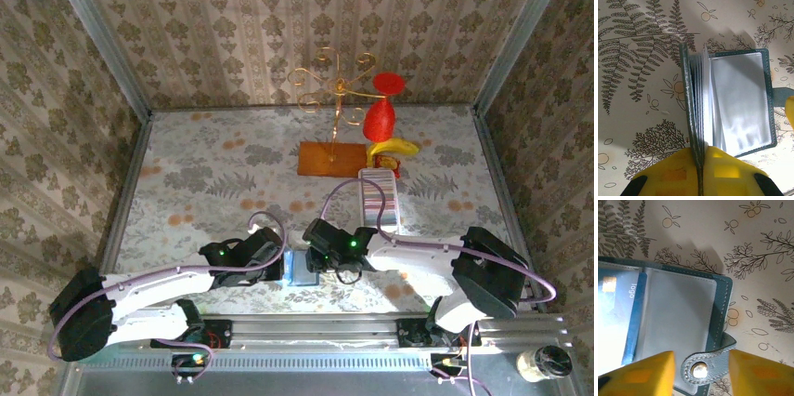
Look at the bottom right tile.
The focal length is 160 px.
<question>How far left or right should I steer the arm to line up with the blue credit card at x=635, y=318? I need it in cm.</question>
<answer>Left by 5.3 centimeters.</answer>
<question>How far away does the blue credit card at x=635, y=318 sit from the point where this was shot? I need it in cm.</question>
<answer>12.9 centimeters.</answer>
